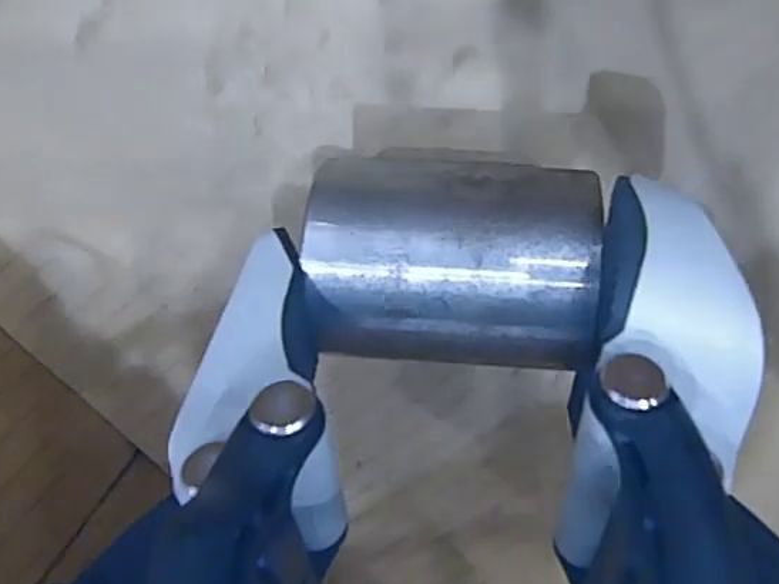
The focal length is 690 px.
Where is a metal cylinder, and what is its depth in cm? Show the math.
Pixel: (425, 258)
Edges: (444, 360), (456, 158)
Size in the image = √((456 - 444)² + (360 - 158)²) = 202 px
Actual size ≈ 3.4 cm
Distance = focal length · actual size / size in the image = 690 · 3.4 / 202 = 11.6 cm
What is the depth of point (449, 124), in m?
0.15
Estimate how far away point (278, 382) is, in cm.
8.9
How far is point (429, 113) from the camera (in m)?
0.15
